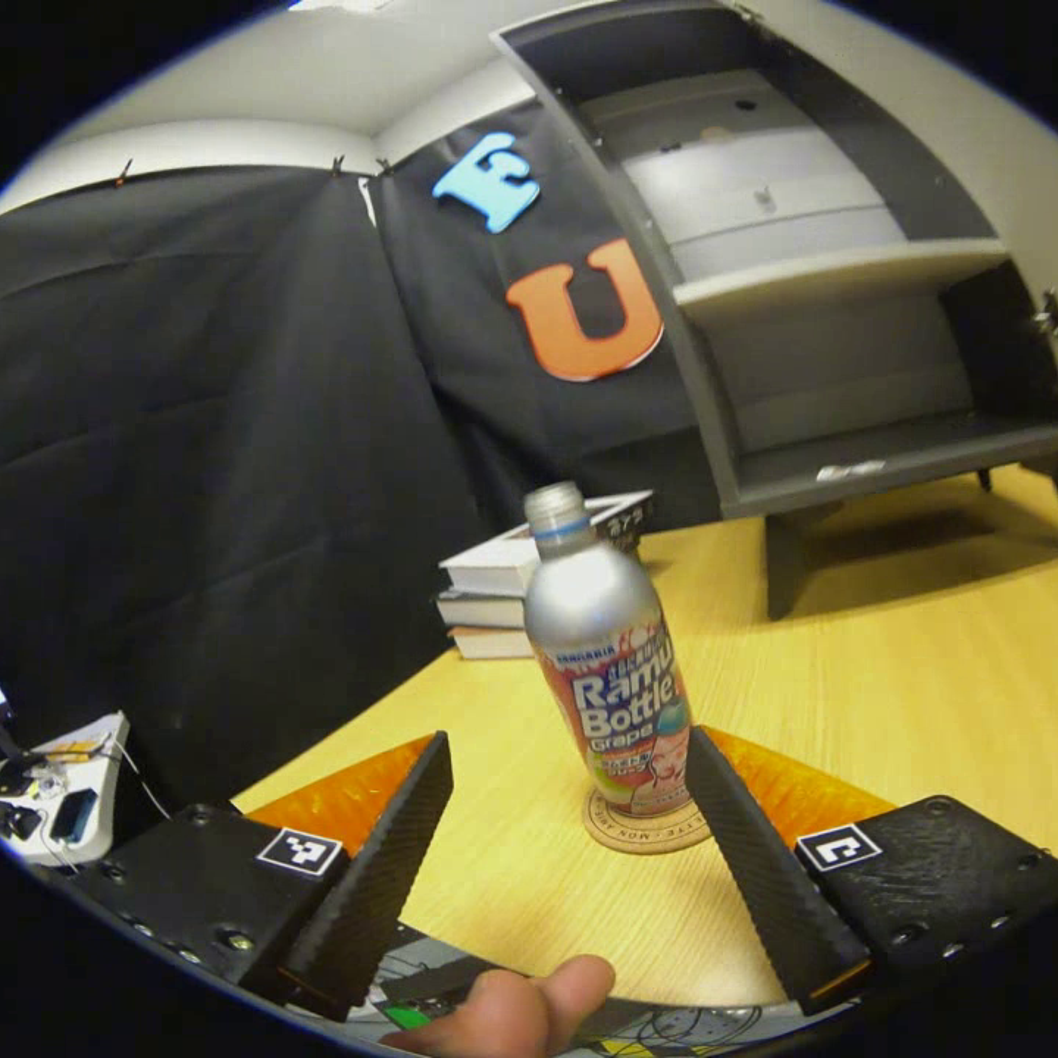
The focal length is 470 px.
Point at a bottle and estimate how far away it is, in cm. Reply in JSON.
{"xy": [591, 600], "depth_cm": 18.7}
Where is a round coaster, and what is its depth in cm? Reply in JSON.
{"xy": [670, 832], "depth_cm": 20.7}
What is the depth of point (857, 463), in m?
0.353
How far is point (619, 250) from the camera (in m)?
0.736
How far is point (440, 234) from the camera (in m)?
0.875
